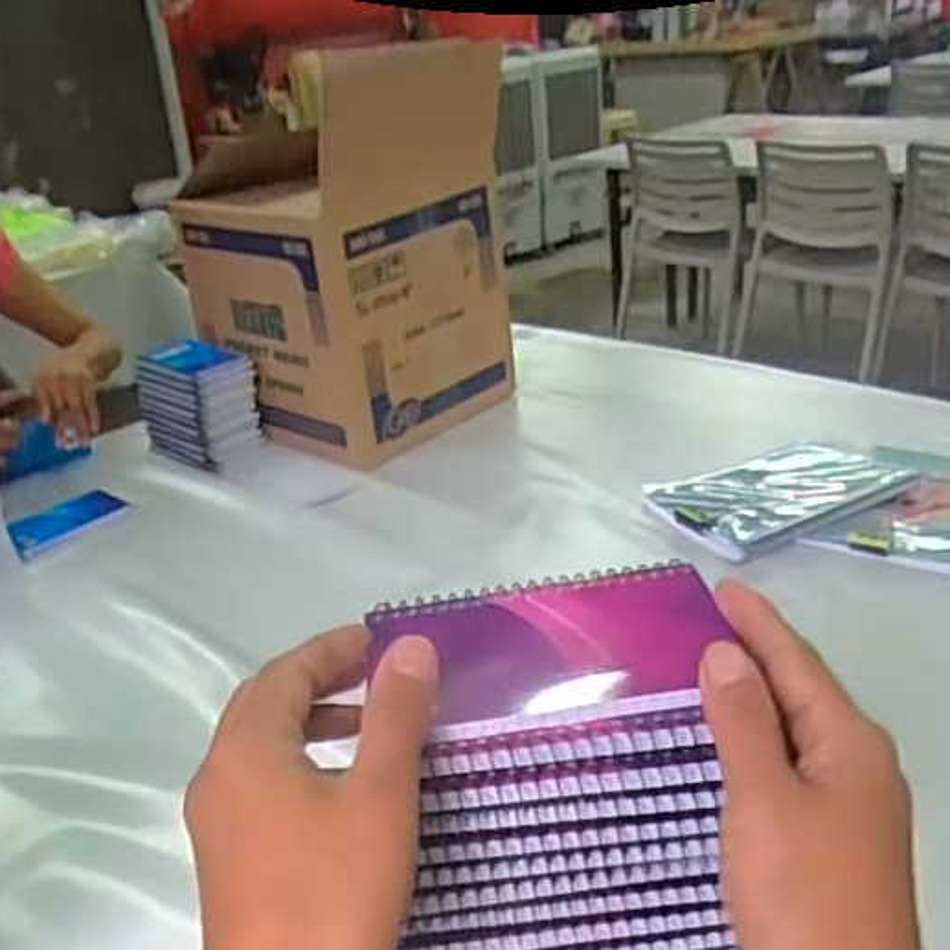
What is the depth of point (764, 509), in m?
0.978
